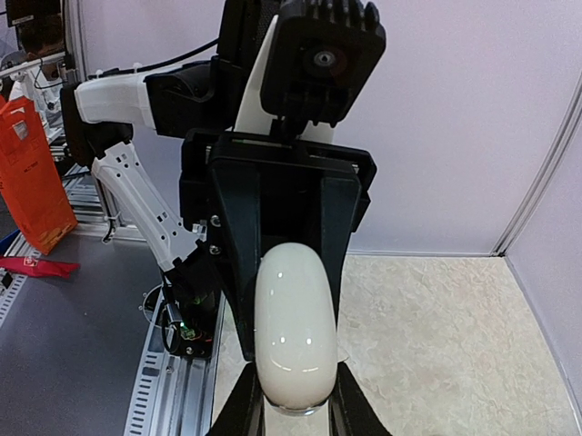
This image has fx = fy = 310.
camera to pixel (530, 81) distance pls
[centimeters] Pixel (530, 81) sits about 46.0 centimeters away.
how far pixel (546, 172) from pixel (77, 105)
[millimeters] roughly 932 millimeters
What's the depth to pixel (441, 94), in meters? It's about 0.496 meters away.
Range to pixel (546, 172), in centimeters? Looks like 57.3 centimeters.
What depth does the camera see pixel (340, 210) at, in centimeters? Looks like 13.2 centimeters.
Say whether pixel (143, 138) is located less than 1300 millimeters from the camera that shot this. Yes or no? Yes.
